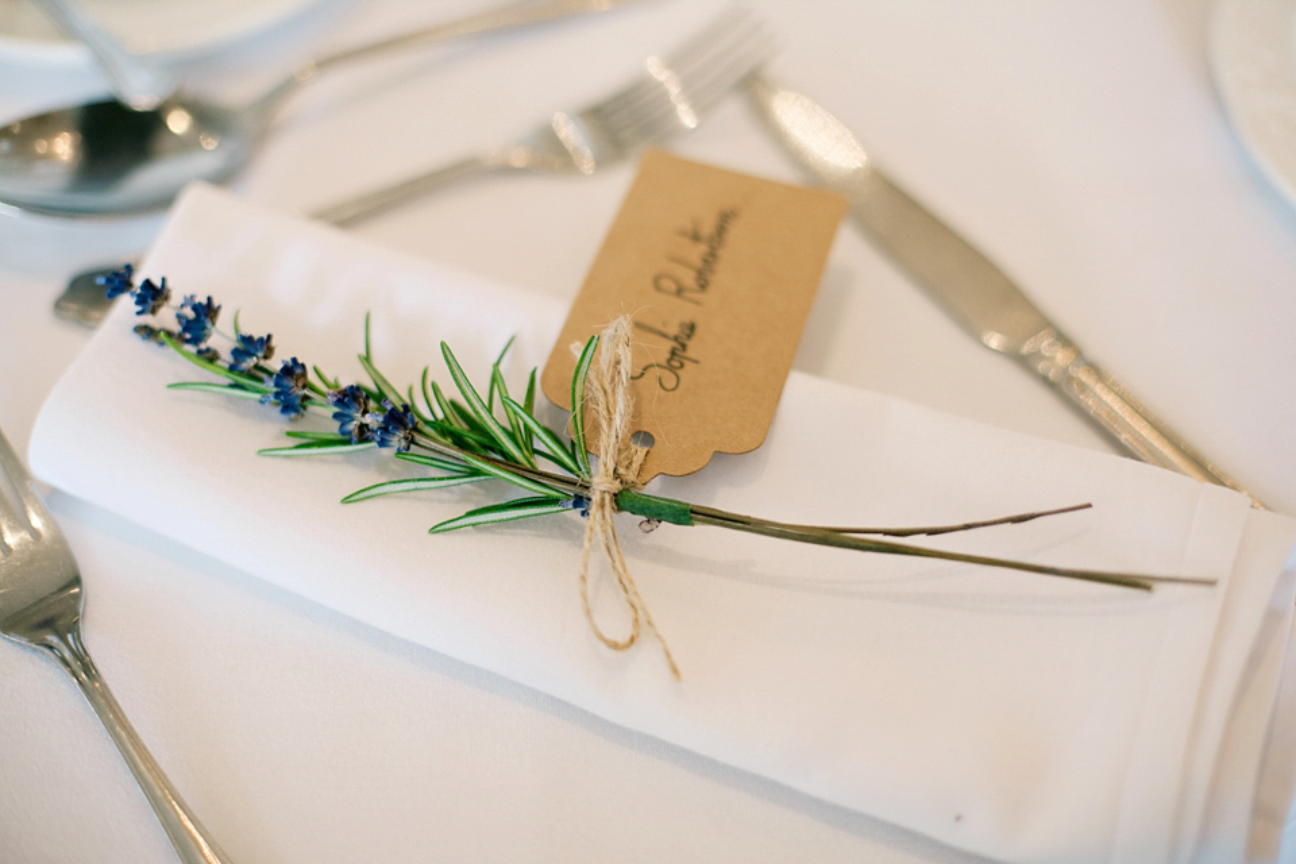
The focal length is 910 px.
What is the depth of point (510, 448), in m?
0.146
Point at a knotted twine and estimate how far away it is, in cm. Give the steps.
Pixel: (613, 482)
Opposite edges: (608, 326), (621, 650)
Size in the image = sqrt((621 - 608)**2 + (650 - 326)**2) = 324 px
Physical size ~ 5.0 cm
Distance from the camera = focal length * physical size / size in the image = 910 * 5.0 / 324 = 14.0 cm
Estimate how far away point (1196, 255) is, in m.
0.184
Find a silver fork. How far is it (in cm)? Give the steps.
Pixel: (556, 134)
Opposite edges: (65, 317), (772, 53)
Size in the image = sqrt((772 - 65)**2 + (317 - 53)**2) = 755 px
Physical size ~ 17.8 cm
Distance from the camera = focal length * physical size / size in the image = 910 * 17.8 / 755 = 21.5 cm
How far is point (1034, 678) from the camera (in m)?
0.132
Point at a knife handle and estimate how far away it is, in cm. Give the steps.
Pixel: (1115, 408)
Opposite edges: (1029, 340), (1261, 508)
Size in the image = sqrt((1261 - 1029)**2 + (508 - 340)**2) = 286 px
Physical size ~ 5.3 cm
Distance from the camera = focal length * physical size / size in the image = 910 * 5.3 / 286 = 16.9 cm
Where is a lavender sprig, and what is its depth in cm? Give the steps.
Pixel: (490, 443)
Opposite edges: (101, 281), (1211, 581)
Size in the image = sqrt((1211 - 101)**2 + (581 - 281)**2) = 1150 px
Physical size ~ 18.7 cm
Distance from the camera = focal length * physical size / size in the image = 910 * 18.7 / 1150 = 14.8 cm
